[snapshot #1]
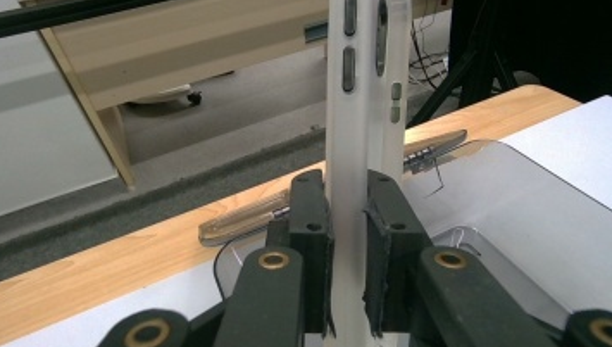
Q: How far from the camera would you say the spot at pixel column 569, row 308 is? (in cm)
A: I'd estimate 27.5 cm.
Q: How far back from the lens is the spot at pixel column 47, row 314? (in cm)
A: The camera is 34.1 cm from the spot at pixel column 47, row 314.
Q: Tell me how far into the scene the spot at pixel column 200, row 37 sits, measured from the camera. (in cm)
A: That's 124.6 cm.
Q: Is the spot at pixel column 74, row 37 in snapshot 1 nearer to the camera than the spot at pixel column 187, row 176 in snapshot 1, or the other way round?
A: The closer one is the spot at pixel column 74, row 37 in snapshot 1.
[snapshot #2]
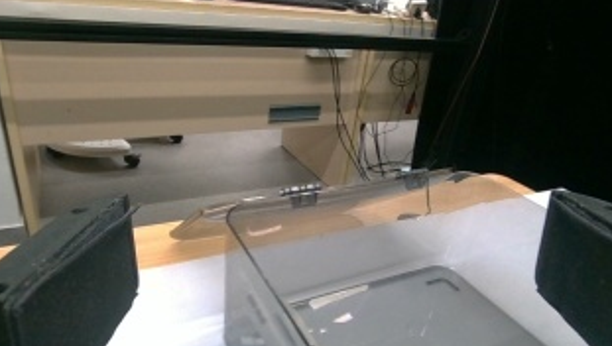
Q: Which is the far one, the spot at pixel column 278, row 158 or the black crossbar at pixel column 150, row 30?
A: The spot at pixel column 278, row 158 is further.
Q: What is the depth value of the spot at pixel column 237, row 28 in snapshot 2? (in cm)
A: Depth: 102.1 cm.
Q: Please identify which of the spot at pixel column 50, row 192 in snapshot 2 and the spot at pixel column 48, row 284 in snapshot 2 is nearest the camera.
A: It's the spot at pixel column 48, row 284 in snapshot 2.
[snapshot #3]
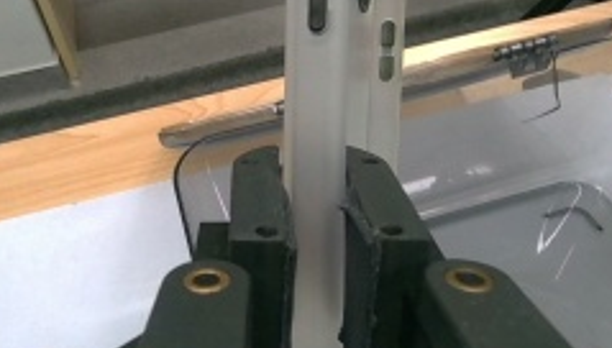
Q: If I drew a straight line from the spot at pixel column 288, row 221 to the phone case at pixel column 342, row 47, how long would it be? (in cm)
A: Approximately 2.7 cm.
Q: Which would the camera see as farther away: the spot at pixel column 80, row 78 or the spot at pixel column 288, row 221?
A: The spot at pixel column 80, row 78, it's more distant.
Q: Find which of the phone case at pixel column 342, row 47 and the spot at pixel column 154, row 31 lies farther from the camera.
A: The spot at pixel column 154, row 31 is the farther one.
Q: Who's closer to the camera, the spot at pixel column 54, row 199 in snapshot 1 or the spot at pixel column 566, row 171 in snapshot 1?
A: The spot at pixel column 566, row 171 in snapshot 1 is closest.
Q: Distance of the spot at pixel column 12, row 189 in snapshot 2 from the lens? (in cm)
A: Around 122.1 cm.
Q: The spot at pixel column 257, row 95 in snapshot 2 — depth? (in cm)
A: I'd say 148.0 cm.
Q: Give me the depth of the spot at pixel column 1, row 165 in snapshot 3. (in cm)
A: Roughly 37.9 cm.
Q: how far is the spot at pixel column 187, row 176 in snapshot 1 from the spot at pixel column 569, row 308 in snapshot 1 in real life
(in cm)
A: Roughly 133.9 cm in a straight line.
